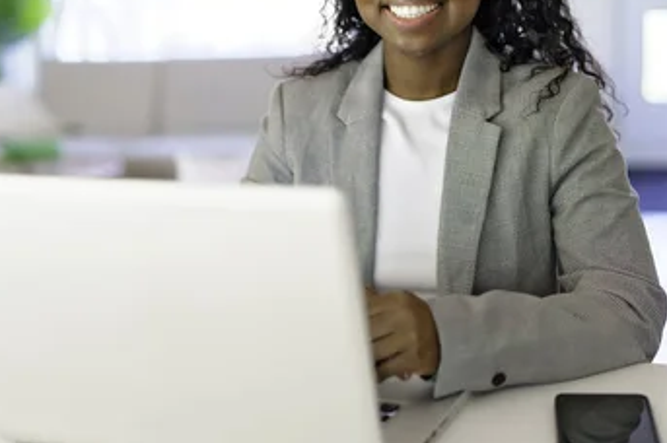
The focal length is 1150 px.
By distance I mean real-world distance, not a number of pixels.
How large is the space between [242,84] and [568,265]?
175 inches

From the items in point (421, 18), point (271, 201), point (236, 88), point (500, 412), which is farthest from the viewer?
point (236, 88)

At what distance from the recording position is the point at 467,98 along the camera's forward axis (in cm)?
139

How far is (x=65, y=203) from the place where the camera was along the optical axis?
0.82m

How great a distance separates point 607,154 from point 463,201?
18cm

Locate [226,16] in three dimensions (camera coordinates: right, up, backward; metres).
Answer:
(-0.59, 1.13, -6.33)

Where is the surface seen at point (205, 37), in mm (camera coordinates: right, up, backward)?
(-710, 1018, -6360)

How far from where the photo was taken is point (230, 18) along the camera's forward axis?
6328mm

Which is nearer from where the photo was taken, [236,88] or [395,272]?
[395,272]

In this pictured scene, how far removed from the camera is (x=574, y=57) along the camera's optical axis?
4.94 ft

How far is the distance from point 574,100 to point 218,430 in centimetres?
69

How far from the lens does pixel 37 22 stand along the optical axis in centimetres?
643

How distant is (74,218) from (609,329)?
570mm

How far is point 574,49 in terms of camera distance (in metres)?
1.51

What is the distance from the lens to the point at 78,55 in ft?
21.8

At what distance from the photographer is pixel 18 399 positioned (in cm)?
98

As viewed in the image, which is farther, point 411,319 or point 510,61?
point 510,61

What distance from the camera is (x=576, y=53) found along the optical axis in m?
1.51

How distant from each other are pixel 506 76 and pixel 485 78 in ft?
0.11

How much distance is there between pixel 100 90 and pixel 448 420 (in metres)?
5.04

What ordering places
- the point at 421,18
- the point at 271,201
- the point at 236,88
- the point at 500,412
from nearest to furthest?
1. the point at 271,201
2. the point at 500,412
3. the point at 421,18
4. the point at 236,88

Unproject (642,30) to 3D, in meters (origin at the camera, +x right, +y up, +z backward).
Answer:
(1.68, 1.04, -6.17)

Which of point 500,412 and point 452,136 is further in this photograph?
point 452,136
